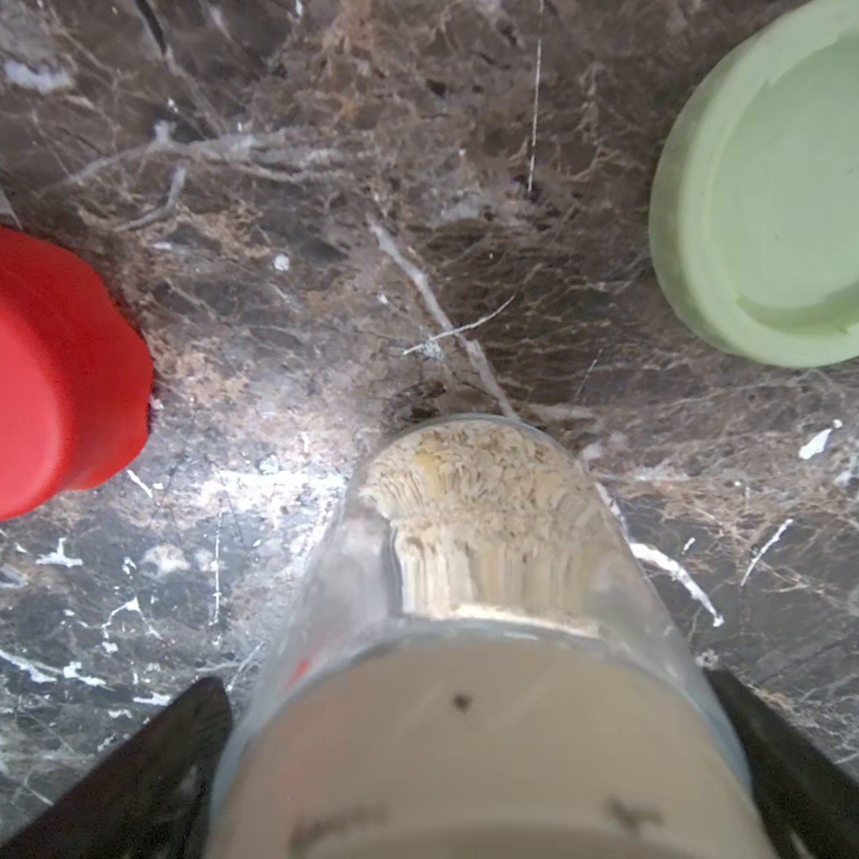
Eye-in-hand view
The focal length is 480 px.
to point at the pale green lid seen at (834, 178) how must the gripper move in left right and up down
(in mm) Count right and up as positive.
(+93, +86)

Can you tell how far the pale green lid seen at (834, 178) is from the camera? (in mm)
122

